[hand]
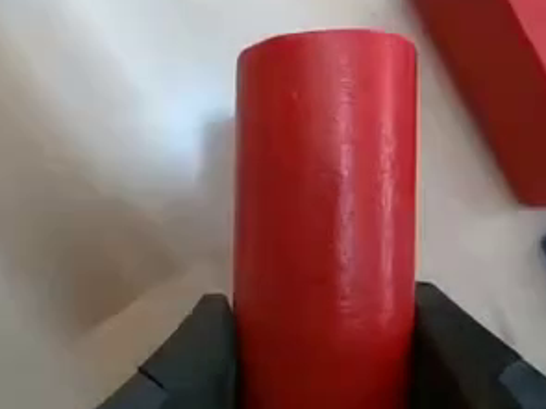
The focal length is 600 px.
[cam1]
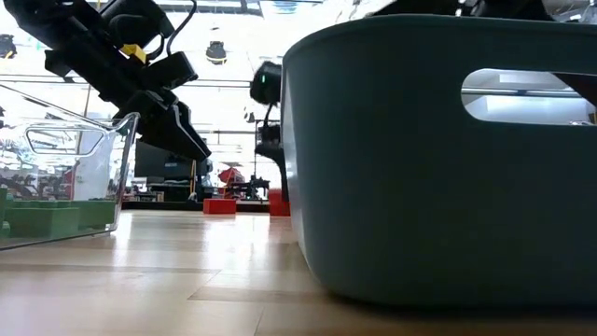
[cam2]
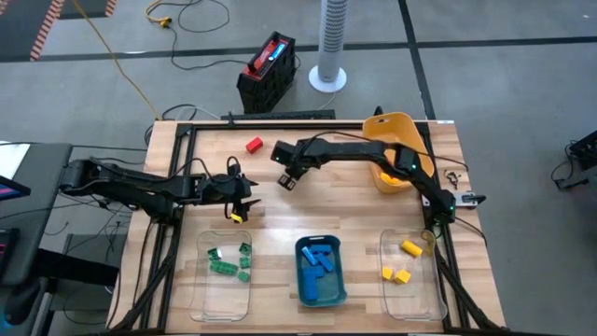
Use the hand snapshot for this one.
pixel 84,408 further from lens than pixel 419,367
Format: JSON {"estimate": true}
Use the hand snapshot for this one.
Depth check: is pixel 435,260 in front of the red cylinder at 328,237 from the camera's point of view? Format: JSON {"estimate": false}
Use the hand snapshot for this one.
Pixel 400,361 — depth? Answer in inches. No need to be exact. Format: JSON {"estimate_in": 3}
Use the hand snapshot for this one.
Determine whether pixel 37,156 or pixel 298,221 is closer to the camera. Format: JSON {"estimate": "pixel 298,221"}
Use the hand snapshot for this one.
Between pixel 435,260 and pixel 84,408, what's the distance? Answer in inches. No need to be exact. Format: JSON {"estimate_in": 3}
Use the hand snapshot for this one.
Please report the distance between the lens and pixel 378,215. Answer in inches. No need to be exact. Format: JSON {"estimate_in": 3}
